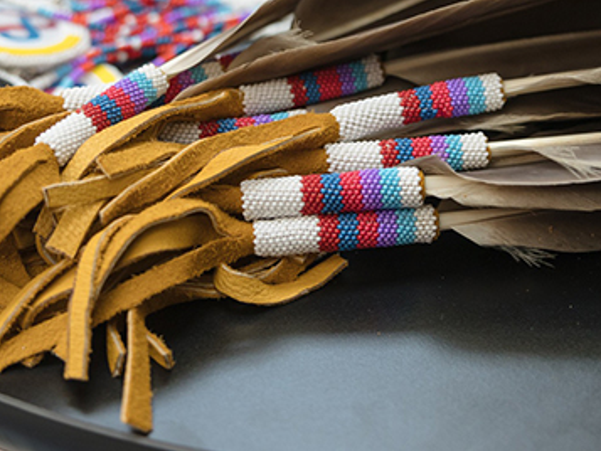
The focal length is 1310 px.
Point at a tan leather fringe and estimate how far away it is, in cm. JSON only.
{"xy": [78, 238], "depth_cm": 39.7}
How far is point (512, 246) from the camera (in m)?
0.430
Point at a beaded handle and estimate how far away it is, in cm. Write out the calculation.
Position in the image: (344, 231)
Opposite edges: (255, 239), (436, 224)
Size in the image = sqrt((436 - 255)**2 + (239 - 224)**2) = 182 px
True size ~ 5.9 cm
Depth = focal length * true size / size in the image = 1310 * 5.9 / 182 = 42.5 cm
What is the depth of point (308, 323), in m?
0.413
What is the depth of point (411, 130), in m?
0.451
